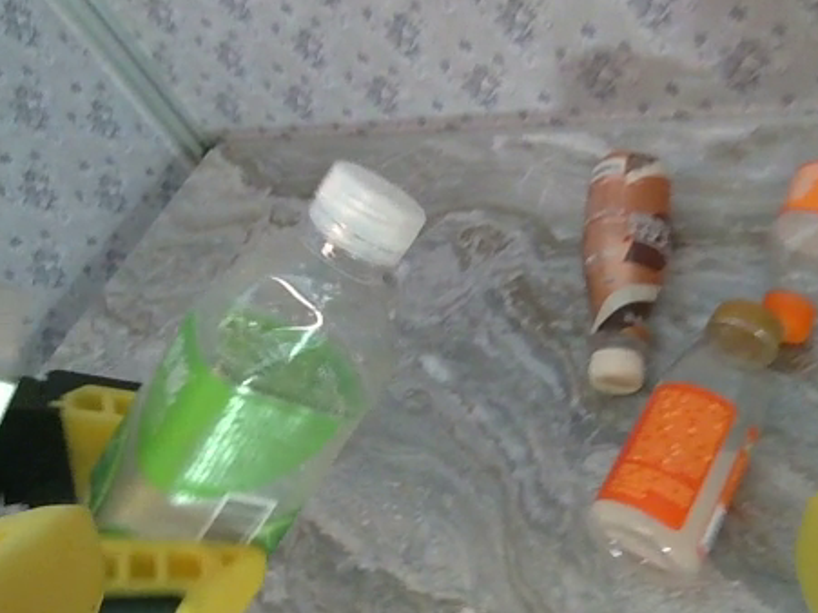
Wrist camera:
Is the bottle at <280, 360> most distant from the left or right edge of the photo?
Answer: right
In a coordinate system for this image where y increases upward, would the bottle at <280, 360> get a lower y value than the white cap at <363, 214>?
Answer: yes
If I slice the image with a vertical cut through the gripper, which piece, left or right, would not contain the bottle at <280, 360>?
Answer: right
